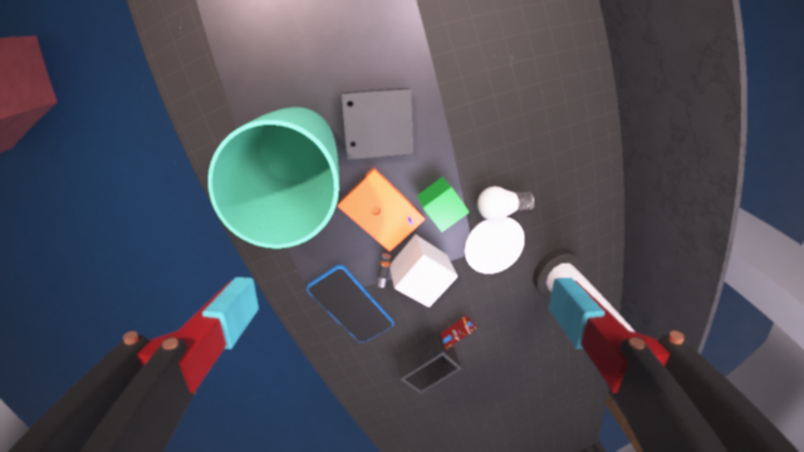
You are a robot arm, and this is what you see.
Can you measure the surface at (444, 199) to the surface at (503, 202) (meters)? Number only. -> 0.082
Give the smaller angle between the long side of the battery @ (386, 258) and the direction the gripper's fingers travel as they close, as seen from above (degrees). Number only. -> 80
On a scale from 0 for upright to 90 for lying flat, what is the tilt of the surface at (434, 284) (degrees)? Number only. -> 90
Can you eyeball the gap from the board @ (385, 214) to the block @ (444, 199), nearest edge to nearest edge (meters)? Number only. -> 0.009
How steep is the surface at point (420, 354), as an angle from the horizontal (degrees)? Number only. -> 90
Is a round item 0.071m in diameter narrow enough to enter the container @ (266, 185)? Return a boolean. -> true
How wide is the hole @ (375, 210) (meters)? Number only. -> 0.013
